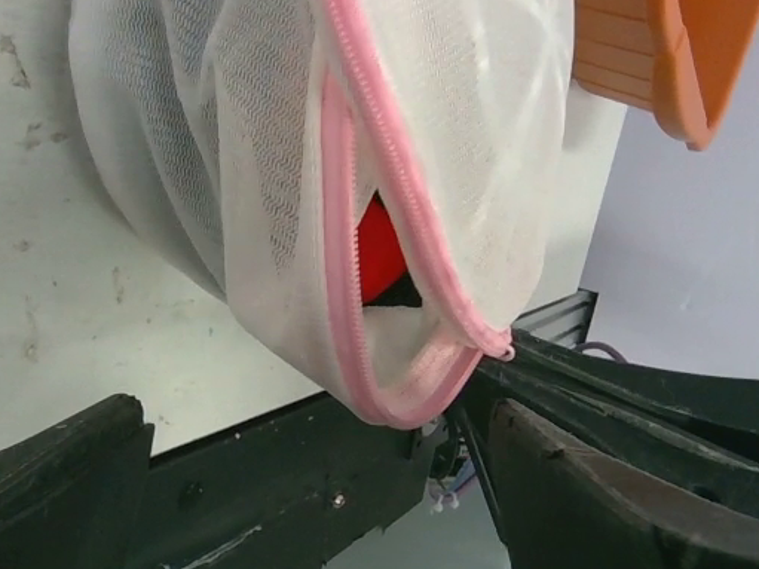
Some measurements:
fingertips to the laundry bag located at <294, 94> ... 7 cm
the orange bin located at <666, 23> lateral side ... right
estimated depth of the orange bin located at <666, 23> ... 29 cm
